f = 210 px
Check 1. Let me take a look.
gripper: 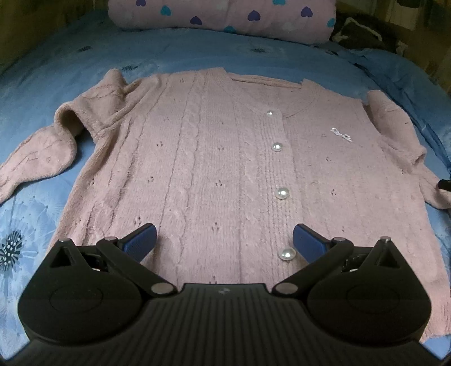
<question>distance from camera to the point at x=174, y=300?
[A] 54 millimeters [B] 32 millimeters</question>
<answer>[A]</answer>
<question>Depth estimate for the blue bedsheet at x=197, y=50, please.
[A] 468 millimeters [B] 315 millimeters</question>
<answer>[A]</answer>
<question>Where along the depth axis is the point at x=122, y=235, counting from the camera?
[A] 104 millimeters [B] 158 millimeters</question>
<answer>[B]</answer>
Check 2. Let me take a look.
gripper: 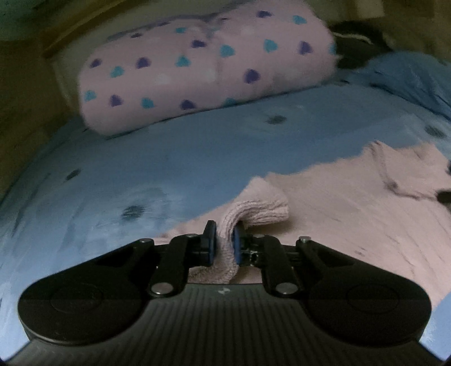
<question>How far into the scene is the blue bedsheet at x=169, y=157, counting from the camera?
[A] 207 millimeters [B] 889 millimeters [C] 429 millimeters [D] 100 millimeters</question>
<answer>[C]</answer>
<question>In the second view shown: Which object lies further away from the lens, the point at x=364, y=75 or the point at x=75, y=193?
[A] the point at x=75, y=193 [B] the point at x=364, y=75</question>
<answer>[B]</answer>
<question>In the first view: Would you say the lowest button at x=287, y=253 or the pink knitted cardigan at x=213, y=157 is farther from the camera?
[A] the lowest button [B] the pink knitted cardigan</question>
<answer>[B]</answer>
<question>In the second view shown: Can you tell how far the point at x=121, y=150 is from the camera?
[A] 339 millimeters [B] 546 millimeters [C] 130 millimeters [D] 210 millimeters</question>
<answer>[B]</answer>
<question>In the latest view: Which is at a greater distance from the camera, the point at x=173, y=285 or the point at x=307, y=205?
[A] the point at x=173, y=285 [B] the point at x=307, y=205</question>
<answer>[B]</answer>
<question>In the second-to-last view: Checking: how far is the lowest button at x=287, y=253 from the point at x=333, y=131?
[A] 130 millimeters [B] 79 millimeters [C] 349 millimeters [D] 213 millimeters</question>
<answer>[D]</answer>
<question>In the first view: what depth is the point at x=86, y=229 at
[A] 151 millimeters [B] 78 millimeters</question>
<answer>[A]</answer>
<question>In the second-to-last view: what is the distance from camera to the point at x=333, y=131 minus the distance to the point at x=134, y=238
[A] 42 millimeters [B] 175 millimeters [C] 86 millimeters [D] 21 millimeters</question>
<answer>[B]</answer>
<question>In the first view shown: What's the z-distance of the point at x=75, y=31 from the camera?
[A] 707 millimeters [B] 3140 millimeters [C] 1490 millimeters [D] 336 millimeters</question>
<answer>[A]</answer>
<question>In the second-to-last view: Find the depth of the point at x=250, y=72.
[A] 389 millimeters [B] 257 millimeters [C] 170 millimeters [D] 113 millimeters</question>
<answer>[A]</answer>
